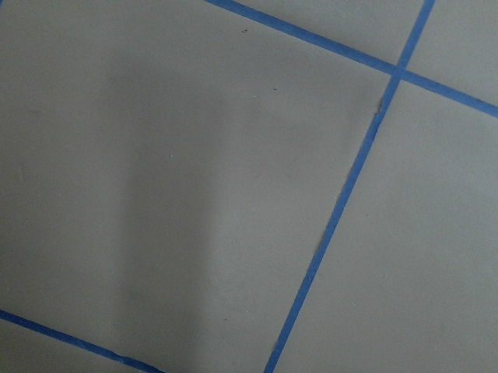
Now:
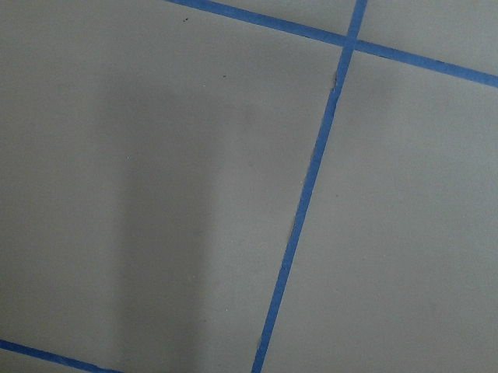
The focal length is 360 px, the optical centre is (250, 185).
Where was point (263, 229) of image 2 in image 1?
[293, 239]
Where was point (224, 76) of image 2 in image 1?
[275, 89]
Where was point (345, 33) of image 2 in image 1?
[395, 63]
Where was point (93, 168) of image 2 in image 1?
[137, 161]
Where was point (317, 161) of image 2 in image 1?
[352, 180]
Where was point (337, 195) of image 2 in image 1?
[367, 215]
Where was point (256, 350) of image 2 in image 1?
[271, 352]
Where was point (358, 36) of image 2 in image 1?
[407, 67]
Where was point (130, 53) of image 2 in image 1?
[187, 55]
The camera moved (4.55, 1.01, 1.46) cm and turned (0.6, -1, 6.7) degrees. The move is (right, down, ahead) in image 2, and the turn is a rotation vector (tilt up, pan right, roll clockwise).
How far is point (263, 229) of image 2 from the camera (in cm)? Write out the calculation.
In image 1: (293, 239)
Lens distortion: small
Without the rotation = (293, 239) rotated by (-0.6, 1, -6.7) degrees = (306, 237)
Disparity in x = 306 - 263 = 43 px
Pixels from centre = 306 - 250 = 56 px
Depth = (focal length * move right - pixels from centre * move ahead) / disparity = (360 * 4.55 - 56 * 1.46) / 43 = (1638 - 81.76) / 43 = 1556.24 / 43 = 36.2 cm
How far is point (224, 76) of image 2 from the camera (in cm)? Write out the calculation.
In image 1: (275, 89)
Lens distortion: small
Without the rotation = (275, 89) rotated by (-0.6, 1, -6.7) degrees = (270, 90)
Disparity in x = 270 - 224 = 46 px
Pixels from centre = 270 - 250 = 20 px
Depth = (focal length * move right - pixels from centre * move ahead) / disparity = (360 * 4.55 - 20 * 1.46) / 46 = (1638 - 29.2) / 46 = 1608.8 / 46 = 35.0 cm
